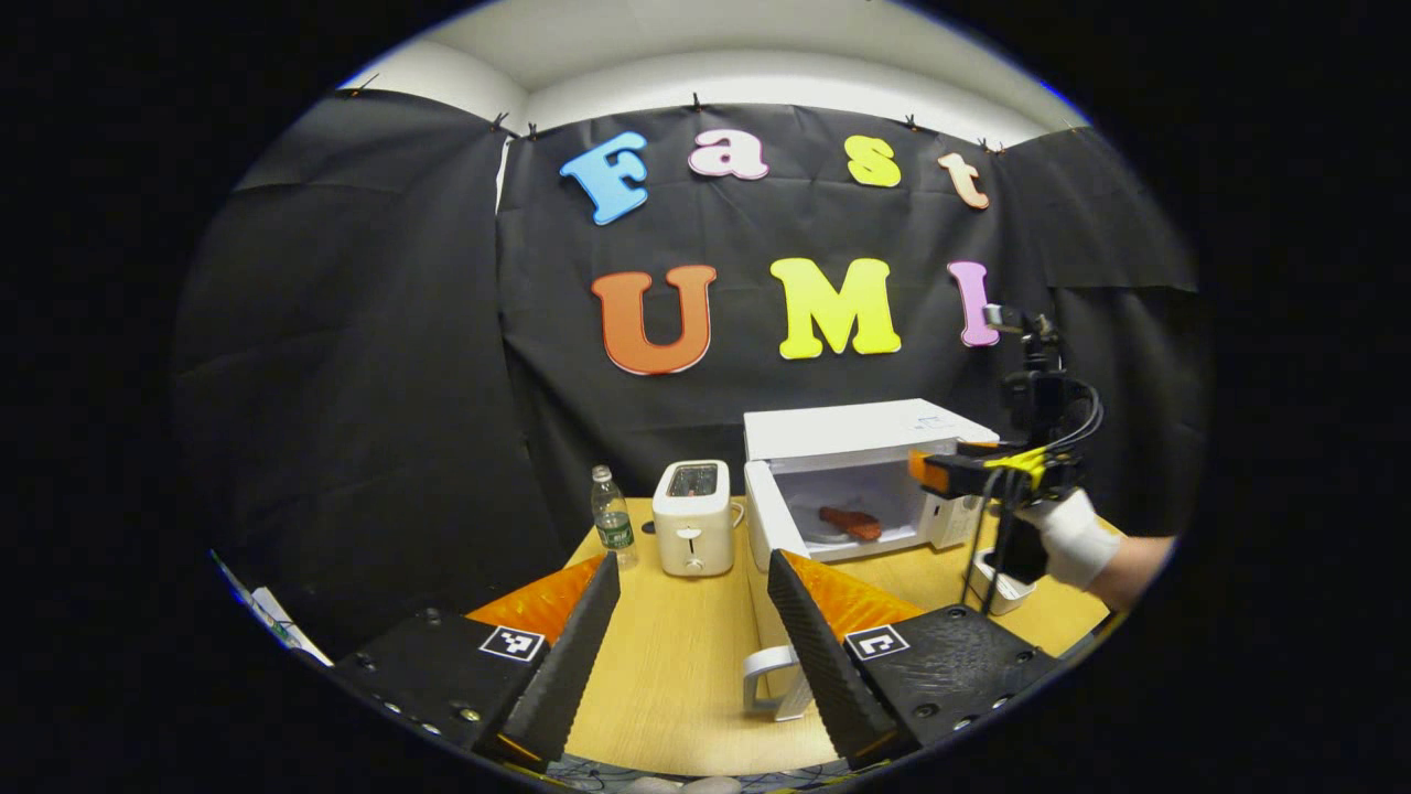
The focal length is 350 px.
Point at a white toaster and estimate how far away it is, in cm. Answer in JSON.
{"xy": [691, 518], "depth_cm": 47.2}
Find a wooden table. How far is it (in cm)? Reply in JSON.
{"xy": [685, 663], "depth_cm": 32.1}
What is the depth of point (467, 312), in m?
0.66
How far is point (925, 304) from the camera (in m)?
0.81
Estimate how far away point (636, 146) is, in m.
0.72
